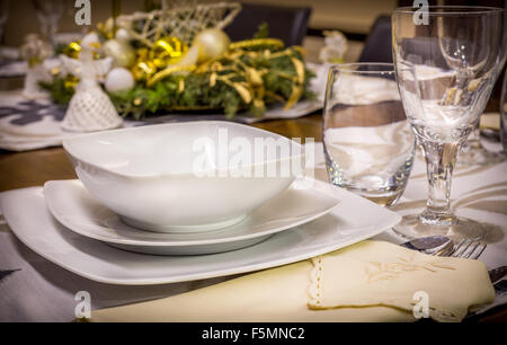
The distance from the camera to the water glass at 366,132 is 76.8 centimeters.
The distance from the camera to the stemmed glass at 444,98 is 70.0 centimeters.
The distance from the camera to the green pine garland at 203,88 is 114.8 centimeters.
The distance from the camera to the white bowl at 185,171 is 60.5 centimeters.
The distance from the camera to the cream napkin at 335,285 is 59.4 centimeters.
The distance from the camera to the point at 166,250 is 61.5 centimeters.
